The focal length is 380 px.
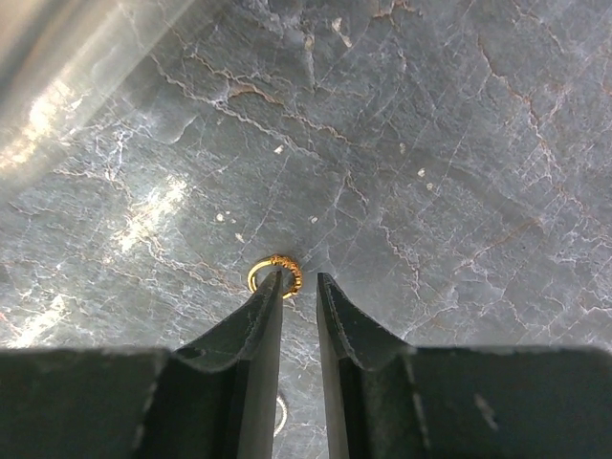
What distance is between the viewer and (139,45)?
0.356 ft

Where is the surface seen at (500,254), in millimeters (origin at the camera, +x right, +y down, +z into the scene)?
(89, 11, 169)

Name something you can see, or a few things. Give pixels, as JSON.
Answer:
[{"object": "small gold ring", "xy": [287, 262]}]

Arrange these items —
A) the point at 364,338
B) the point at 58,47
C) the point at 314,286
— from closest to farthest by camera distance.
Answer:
the point at 364,338, the point at 58,47, the point at 314,286

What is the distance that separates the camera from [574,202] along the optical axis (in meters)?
0.162

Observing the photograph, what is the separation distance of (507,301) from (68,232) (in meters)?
0.194

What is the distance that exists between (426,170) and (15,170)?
141 mm

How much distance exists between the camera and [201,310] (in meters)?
0.156

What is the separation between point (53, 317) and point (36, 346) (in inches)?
0.67

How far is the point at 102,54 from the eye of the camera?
0.108m

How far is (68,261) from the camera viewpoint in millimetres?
136

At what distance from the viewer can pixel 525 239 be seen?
167 millimetres

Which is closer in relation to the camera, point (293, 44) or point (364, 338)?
point (364, 338)

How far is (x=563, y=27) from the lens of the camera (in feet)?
0.415

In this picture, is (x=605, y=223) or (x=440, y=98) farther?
(x=605, y=223)

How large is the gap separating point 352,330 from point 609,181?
0.479 feet

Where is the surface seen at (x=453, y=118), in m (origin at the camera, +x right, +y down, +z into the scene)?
(0.054, -0.041, 0.135)

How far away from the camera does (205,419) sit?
0.142 ft
